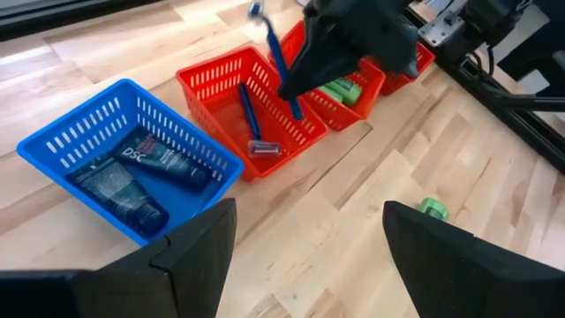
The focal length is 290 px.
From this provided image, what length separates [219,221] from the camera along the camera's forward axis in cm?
8.6

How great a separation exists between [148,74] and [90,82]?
0.065 metres

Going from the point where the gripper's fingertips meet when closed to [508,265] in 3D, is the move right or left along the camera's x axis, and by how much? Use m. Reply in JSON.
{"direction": "right", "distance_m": 0.037}

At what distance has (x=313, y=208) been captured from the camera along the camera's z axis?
35.0 centimetres

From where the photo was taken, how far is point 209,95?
0.369m

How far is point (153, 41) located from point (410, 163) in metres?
0.414

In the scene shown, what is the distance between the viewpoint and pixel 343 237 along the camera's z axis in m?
0.343

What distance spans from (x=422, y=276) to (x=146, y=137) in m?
0.304

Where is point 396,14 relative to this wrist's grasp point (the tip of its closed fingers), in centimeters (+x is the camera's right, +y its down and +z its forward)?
(5.6, -10.7, 5.9)

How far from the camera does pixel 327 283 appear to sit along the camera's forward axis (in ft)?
1.020

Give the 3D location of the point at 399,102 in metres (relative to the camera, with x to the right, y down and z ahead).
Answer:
(0.199, -0.103, 0.496)

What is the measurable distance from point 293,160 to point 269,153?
4.1 centimetres

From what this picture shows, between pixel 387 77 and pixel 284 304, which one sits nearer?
pixel 284 304

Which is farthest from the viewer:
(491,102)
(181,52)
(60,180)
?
(491,102)

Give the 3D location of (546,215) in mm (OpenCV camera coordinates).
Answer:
(447, 93, 485)

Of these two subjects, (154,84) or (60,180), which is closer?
(60,180)

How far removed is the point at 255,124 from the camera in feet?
1.199

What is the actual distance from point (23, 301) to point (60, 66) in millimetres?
394

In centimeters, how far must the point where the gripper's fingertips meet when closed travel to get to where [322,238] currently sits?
23.8

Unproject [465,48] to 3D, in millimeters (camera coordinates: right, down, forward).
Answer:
(355, -224, 556)

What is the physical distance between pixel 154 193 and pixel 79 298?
0.922ft

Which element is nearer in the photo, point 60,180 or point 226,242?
point 226,242

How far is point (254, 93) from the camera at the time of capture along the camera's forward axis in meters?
0.393

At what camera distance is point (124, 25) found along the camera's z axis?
388 mm

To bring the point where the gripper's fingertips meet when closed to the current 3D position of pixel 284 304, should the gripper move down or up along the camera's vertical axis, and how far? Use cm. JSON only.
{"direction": "down", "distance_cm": 12.5}

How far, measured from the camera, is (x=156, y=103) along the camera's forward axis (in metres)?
0.282

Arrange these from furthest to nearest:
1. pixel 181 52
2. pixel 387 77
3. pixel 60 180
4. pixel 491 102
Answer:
pixel 491 102
pixel 387 77
pixel 181 52
pixel 60 180
